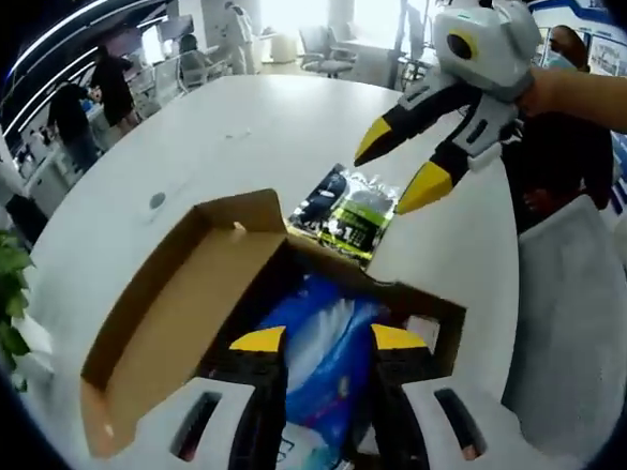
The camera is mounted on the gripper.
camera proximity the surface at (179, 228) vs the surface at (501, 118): the surface at (501, 118)
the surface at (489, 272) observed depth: 9.2 inches
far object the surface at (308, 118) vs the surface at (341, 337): the surface at (308, 118)
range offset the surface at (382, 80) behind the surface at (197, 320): 66.0 inches
